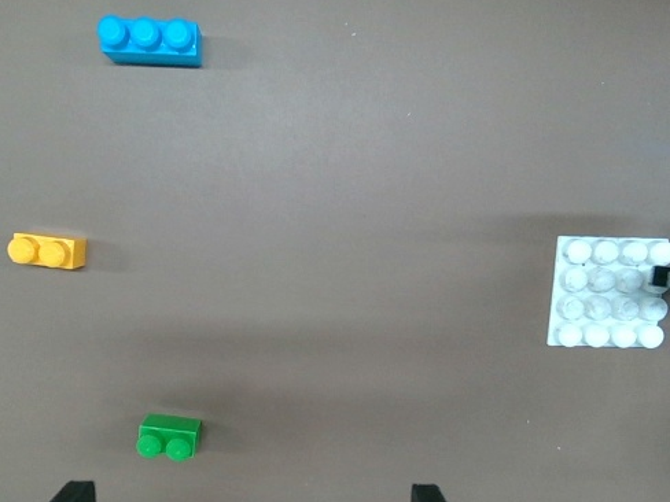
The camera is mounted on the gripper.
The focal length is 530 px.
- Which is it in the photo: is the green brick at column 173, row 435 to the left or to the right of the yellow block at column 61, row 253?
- Right.
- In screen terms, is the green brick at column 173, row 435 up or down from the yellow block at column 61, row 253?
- Down.
